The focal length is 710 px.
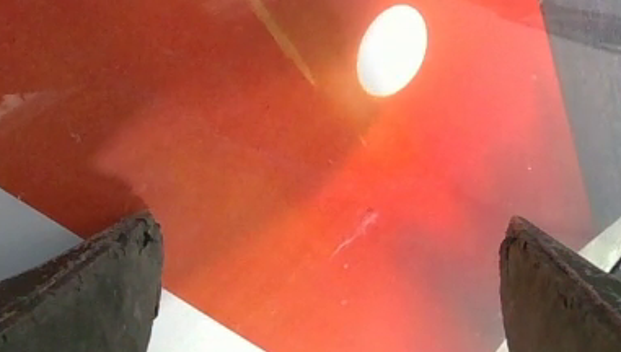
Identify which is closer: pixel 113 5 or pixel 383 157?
pixel 113 5

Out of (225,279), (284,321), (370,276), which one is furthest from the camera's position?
(370,276)

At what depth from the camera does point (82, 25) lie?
0.120 meters

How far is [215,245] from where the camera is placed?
0.168 meters

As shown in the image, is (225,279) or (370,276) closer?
(225,279)

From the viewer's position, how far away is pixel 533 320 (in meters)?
0.116

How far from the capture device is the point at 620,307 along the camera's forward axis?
0.092 metres

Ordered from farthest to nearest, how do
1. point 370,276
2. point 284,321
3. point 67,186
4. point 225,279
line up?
point 370,276 > point 284,321 > point 225,279 > point 67,186

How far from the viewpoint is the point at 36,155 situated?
12.7 cm

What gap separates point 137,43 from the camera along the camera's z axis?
5.07 inches

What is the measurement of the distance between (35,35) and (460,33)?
116mm

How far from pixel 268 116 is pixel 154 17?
0.039 metres

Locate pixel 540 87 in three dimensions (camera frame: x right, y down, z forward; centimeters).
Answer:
(7.9, -3.0, 23.5)

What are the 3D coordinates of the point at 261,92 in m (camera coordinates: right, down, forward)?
(-0.010, -0.018, 0.154)

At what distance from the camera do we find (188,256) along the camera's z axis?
164 mm

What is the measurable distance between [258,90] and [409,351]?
5.90 inches

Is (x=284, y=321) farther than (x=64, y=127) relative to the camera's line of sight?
Yes

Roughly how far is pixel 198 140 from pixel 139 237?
24 mm

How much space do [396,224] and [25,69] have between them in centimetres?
12.8

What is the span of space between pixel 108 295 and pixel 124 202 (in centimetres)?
2.8

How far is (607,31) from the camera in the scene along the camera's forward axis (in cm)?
24.5

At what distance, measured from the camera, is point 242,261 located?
17.7 cm

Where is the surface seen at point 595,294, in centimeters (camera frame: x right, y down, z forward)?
(4.0, 1.7, 9.7)
